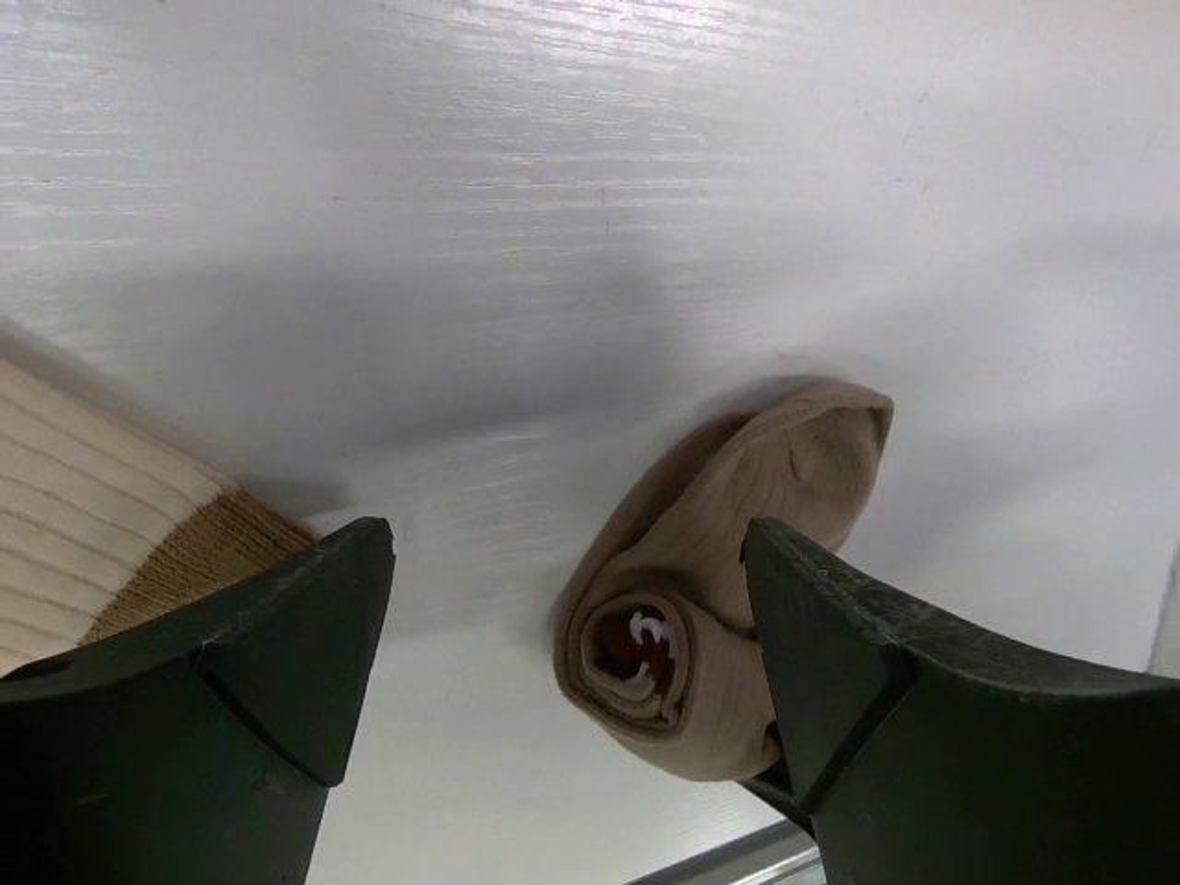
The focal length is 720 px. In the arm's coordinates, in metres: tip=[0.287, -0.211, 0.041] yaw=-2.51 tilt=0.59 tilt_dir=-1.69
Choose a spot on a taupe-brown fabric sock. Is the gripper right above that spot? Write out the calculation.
Taupe-brown fabric sock: at (657, 655)
Going straight down, the gripper lands at: (519, 469)
Error right in the picture: about 0.026 m
Error up in the picture: about -0.047 m
Picture right, in the arm's axes = (cos(yaw), sin(yaw)) = (cos(-2.51), sin(-2.51)) = (-0.807, -0.590)
Picture up, in the arm's axes = (-sin(yaw), cos(yaw)) = (0.590, -0.807)
Move = error right * picture right + error up * picture up = 0.026 * (-0.807, -0.590) + (-0.047) * (0.590, -0.807) = (-0.049, 0.023) m
Target = tip + move = (0.287, -0.211) + (-0.049, 0.023) = (0.238, -0.188) m
Distance to move = sqrt((-0.049)^2 + 0.023^2) = 0.054 m
Lined up (within 0.02 m)? 0.054 >= 0.02, so no
